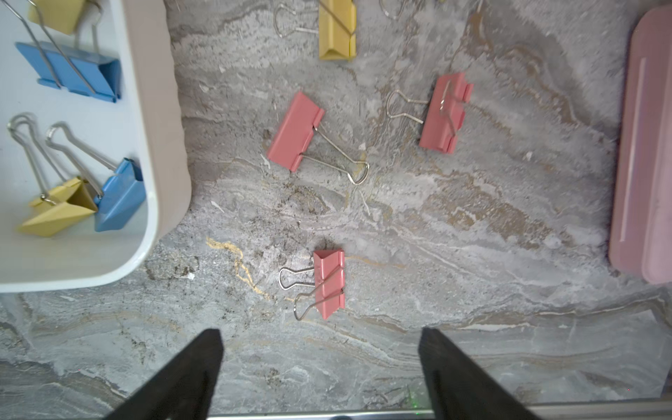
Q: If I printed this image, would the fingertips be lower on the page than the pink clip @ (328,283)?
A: yes
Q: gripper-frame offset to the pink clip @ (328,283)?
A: 0.2 inches to the right, 2.2 inches down and 3.5 inches forward
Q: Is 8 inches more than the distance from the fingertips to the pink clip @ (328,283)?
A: yes
